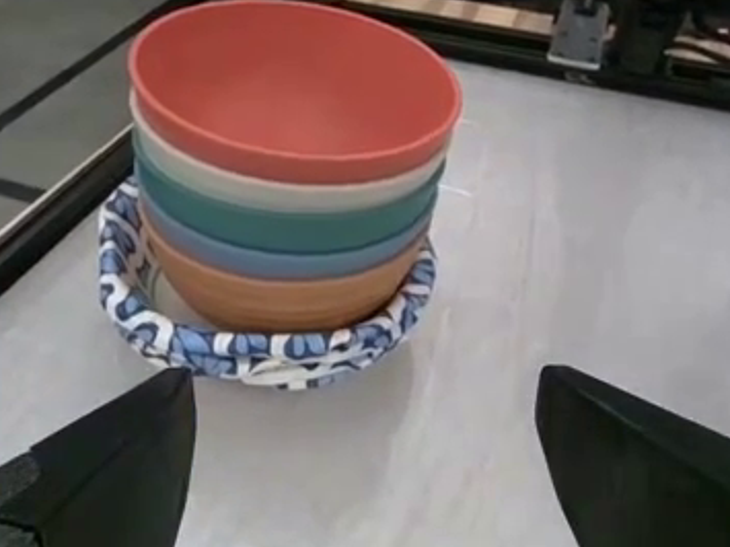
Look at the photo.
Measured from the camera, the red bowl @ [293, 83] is 14.1 in away.
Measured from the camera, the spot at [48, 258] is 17.4 in away.
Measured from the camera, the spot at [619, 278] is 19.0 in away.
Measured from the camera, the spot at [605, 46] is 27.8 in away.
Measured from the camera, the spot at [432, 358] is 15.9 in away.
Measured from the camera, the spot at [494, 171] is 22.8 in away.
